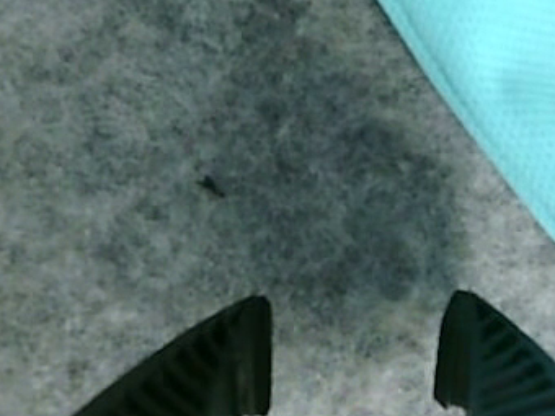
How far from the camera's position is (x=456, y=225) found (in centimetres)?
13.5

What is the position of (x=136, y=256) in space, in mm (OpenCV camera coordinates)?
(-25, 9, 135)

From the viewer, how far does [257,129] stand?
0.135 meters

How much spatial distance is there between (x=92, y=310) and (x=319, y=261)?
0.041 m

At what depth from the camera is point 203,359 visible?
108 mm

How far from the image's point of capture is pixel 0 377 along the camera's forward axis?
135 mm

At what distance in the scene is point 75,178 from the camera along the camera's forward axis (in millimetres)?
135

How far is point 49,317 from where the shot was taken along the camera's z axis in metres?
0.135

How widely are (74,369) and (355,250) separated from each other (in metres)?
0.054

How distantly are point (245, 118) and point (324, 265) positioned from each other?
3.0 cm

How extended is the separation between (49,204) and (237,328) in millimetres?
45

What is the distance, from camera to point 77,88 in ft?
0.441

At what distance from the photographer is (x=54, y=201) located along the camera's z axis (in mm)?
135

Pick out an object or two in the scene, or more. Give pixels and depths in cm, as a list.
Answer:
- teal hem [469, 121]: 13.3 cm

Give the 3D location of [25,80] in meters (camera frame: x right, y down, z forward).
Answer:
(-0.044, -0.023, 0.134)
